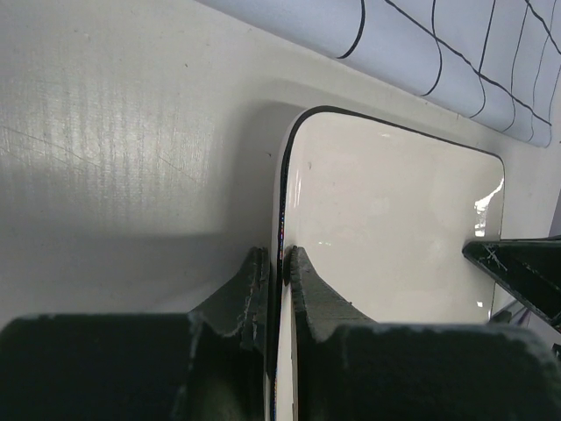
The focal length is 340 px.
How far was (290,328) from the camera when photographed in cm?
13.9

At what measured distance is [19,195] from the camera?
0.09 meters

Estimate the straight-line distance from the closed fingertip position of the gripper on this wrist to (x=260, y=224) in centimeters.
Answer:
1.7

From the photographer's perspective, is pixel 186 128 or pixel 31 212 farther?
pixel 186 128

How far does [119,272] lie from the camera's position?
0.376 ft

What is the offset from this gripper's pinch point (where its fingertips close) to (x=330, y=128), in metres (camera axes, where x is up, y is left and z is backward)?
(0.058, -0.023, -0.010)

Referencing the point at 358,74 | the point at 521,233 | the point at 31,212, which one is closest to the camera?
the point at 31,212

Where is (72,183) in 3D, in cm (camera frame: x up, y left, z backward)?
(0.9, 6.1, -10.0)

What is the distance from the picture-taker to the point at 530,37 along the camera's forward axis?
0.33 meters

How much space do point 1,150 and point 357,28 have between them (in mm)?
140

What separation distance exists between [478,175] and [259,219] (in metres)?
0.21

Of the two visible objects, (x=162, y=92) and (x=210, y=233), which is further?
(x=210, y=233)

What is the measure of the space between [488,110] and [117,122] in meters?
0.28

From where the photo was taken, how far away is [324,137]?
0.519 ft

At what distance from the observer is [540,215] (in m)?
0.53

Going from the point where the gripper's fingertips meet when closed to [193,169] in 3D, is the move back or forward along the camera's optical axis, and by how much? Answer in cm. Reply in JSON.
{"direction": "back", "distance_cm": 2.4}

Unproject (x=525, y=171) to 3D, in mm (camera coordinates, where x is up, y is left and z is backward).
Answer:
(53, -305, -424)

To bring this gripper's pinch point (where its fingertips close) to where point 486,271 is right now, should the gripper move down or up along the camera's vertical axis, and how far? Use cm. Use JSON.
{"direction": "down", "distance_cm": 3.0}

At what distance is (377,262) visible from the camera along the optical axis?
205mm

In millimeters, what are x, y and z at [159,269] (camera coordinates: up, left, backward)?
(-20, 44, -124)

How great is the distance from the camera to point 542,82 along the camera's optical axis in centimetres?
38.6

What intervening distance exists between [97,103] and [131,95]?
0.034 feet

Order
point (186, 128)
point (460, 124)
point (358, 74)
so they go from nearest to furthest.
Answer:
point (186, 128), point (358, 74), point (460, 124)

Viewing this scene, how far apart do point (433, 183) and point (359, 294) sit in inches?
3.76

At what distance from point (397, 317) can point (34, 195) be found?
216mm

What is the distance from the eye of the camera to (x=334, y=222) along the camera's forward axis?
17.1 cm

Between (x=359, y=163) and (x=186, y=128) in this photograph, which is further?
(x=359, y=163)
